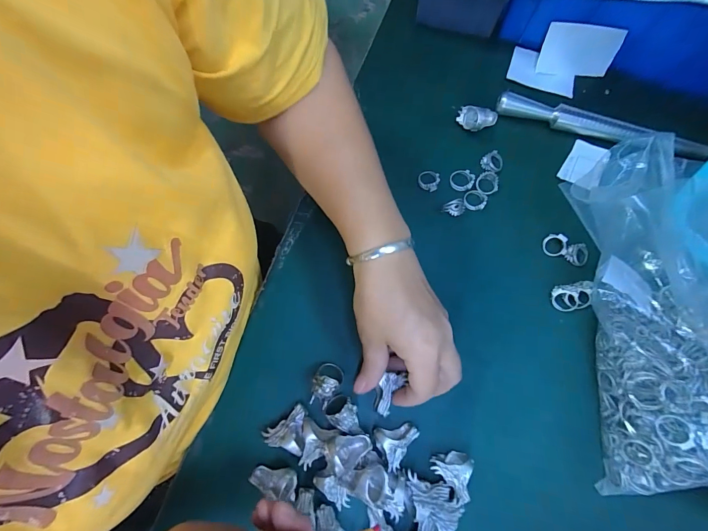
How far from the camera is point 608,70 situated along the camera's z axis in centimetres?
37.7

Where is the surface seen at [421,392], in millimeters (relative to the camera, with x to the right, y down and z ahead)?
(49, 94, 254)

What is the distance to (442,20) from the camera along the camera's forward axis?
390mm

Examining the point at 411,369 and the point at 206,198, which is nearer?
the point at 206,198

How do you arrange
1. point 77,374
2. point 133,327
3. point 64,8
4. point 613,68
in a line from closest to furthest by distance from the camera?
1. point 64,8
2. point 77,374
3. point 133,327
4. point 613,68

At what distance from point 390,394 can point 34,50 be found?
0.280m

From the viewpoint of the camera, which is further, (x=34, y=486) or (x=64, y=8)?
(x=34, y=486)

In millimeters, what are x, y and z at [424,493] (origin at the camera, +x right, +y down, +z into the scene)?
(55, 179, 268)

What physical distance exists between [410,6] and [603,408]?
0.449 m

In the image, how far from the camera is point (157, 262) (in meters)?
0.165

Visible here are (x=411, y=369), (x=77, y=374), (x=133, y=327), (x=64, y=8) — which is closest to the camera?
(x=64, y=8)

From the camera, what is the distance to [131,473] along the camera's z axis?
192 mm

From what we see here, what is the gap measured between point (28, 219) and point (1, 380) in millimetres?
66

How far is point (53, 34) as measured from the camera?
0.105 meters

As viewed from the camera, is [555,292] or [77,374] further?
[555,292]

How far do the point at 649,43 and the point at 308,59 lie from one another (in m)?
0.358

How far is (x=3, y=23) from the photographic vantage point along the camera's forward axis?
0.095m

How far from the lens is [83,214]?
134 mm

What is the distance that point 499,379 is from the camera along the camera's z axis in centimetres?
31.4

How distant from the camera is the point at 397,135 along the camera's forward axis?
373mm

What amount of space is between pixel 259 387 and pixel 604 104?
469mm

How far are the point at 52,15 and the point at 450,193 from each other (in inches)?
12.25

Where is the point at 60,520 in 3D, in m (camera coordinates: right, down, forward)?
(-0.144, 0.125, 0.168)
